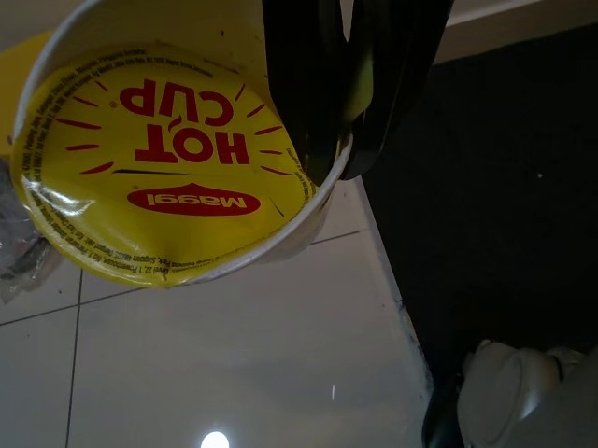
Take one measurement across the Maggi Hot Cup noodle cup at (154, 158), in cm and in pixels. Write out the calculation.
Physical size ≈ 8.3 cm
Edges: (35, 223), (262, 101)
Apparent size = √((262 − 35)² + (223 − 101)²) = 258 px
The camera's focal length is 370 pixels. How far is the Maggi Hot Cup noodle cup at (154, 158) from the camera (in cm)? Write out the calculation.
Distance = focal length × physical size ÷ apparent size = 370 × 8.3 ÷ 258 = 11.9 cm
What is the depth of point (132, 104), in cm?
11.5
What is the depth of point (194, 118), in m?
0.127
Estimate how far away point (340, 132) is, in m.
0.080
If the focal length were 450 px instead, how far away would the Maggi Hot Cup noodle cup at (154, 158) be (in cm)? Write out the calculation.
Distance = focal length × physical size ÷ apparent size = 450 × 8.3 ÷ 258 = 14.5 cm
